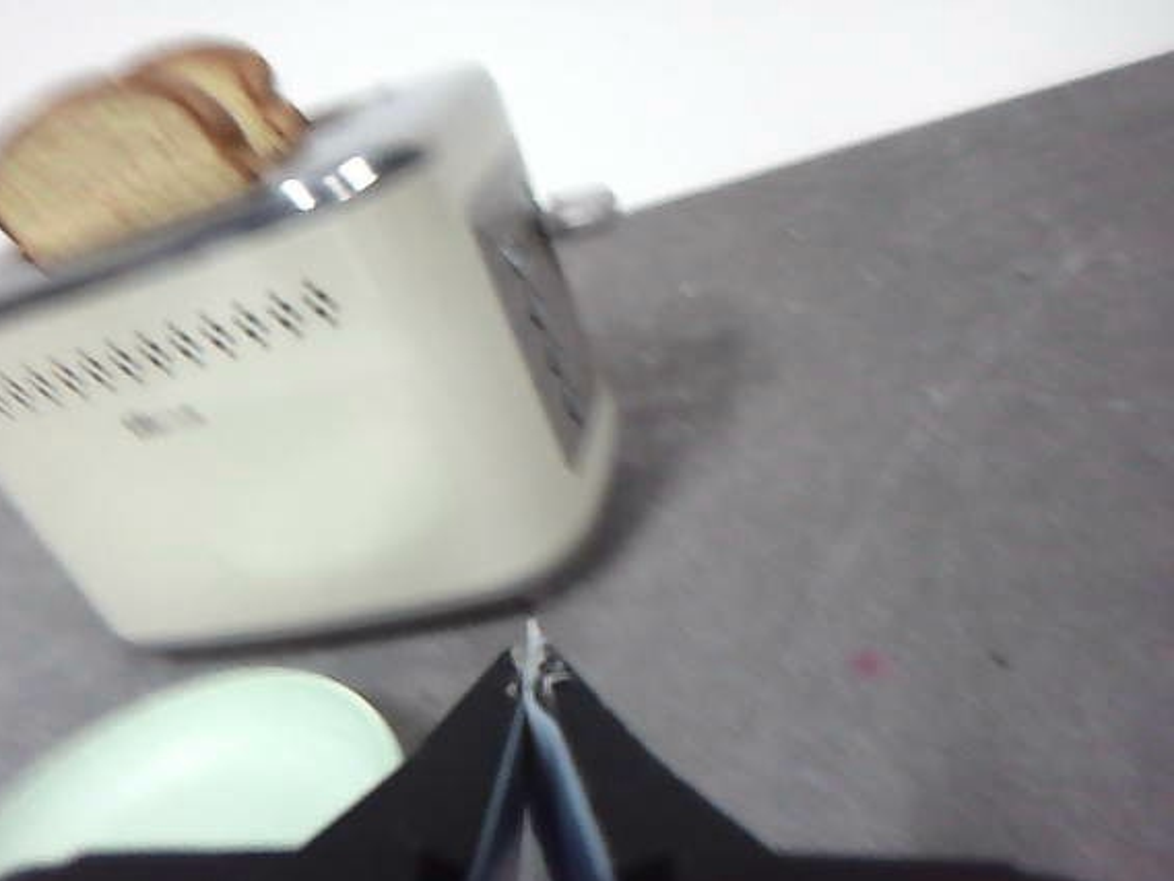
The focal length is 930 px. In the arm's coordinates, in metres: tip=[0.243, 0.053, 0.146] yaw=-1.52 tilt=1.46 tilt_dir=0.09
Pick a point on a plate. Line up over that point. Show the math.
Plate: pixel (143, 805)
Spot straight below the gripper: below the picture
Gap right in the picture ≈ -0.195 m
Gap up in the picture ≈ 0.150 m
Picture right, in the arm's axes = (cos(yaw), sin(yaw)) = (cos(-1.52), sin(-1.52)) = (0.051, -0.999)
Picture up, in the arm's axes = (-sin(yaw), cos(yaw)) = (0.999, 0.051)
Move = gap right × picture right + gap up × picture up = -0.195 × (0.051, -0.999) + 0.150 × (0.999, 0.051) = (0.140, 0.202) m
Target = tip + move = (0.243, 0.053) + (0.140, 0.202) = (0.383, 0.255) m
Length of the move = √(0.140² + 0.202²) = 0.246 m
Lined up to begin with (within 0.02 m)? 0.246 ≥ 0.02, so no
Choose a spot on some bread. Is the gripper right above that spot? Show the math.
Bread: pixel (102, 166)
Spot straight below the gripper: below the picture
Gap right in the picture ≈ -0.132 m
Gap up in the picture ≈ 0.234 m
Picture right, in the arm's axes = (cos(yaw), sin(yaw)) = (cos(-1.52), sin(-1.52)) = (0.051, -0.999)
Picture up, in the arm's axes = (-sin(yaw), cos(yaw)) = (0.999, 0.051)
Move = gap right × picture right + gap up × picture up = -0.132 × (0.051, -0.999) + 0.234 × (0.999, 0.051) = (0.227, 0.144) m
Target = tip + move = (0.243, 0.053) + (0.227, 0.144) = (0.470, 0.197) m
Length of the move = √(0.227² + 0.144²) = 0.269 m
Lined up (within 0.02 m)? 0.269 ≥ 0.02, so no
